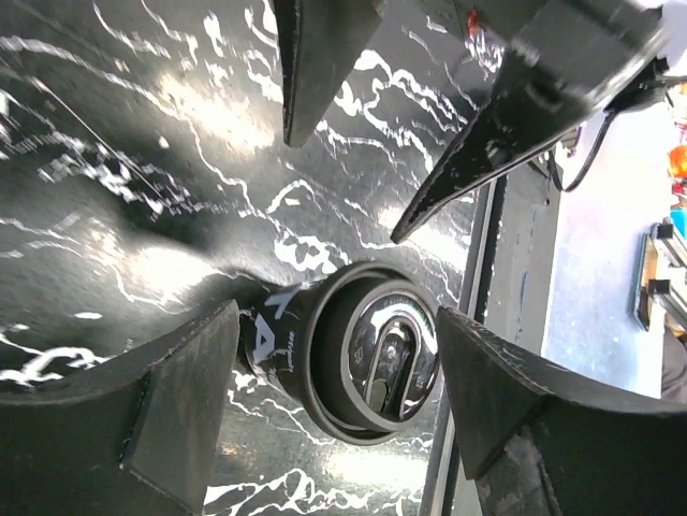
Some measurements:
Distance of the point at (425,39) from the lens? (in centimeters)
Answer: 39.1 centimeters or so.
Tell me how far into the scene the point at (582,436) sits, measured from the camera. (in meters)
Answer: Somewhere near 0.061 meters.
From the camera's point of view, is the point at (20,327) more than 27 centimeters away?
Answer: No
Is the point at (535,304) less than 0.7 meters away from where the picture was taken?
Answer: Yes
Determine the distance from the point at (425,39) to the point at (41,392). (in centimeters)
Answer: Estimated: 41.6 centimeters.
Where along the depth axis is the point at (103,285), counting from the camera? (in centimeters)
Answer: I'd say 21.6 centimeters.
